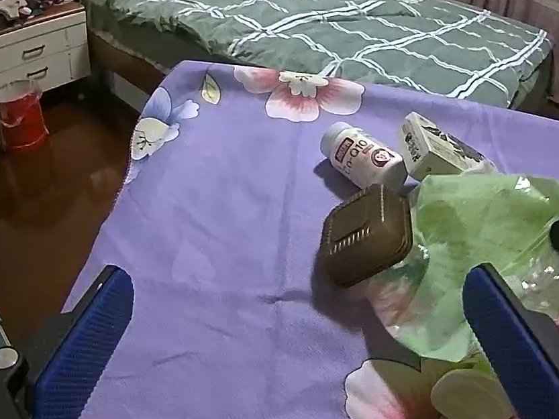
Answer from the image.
Q: If the brown square lid slid into the pale round cap at pixel column 472, row 398, which way would the pale round cap at pixel column 472, row 398 get knocked from the camera's view, left or right?
A: Right
Q: In the horizontal range covered by the white bottle at pixel column 364, row 157 and the pale round cap at pixel column 472, row 398, is the white bottle at pixel column 364, row 157 at the right or left end?
A: Left
Q: A snug case is made for the white bottle at pixel column 364, row 157 and another for the red bucket at pixel column 19, row 116. Which case should the gripper reach for to store the white bottle at pixel column 364, row 157, the smaller box or the bigger box?
A: The smaller box
Q: If this image were split down the middle into two tiles, which tile would hold the brown square lid, right or left?
A: Right
